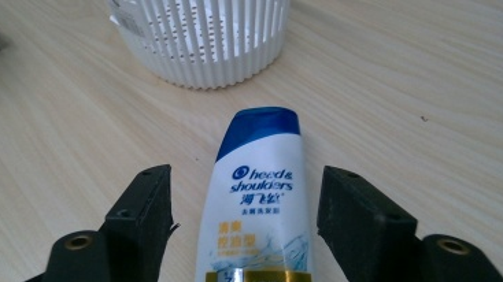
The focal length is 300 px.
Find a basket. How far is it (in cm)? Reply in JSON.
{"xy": [204, 43], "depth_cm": 19.4}
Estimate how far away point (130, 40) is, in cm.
22.5
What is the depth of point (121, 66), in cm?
26.5
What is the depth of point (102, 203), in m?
0.201
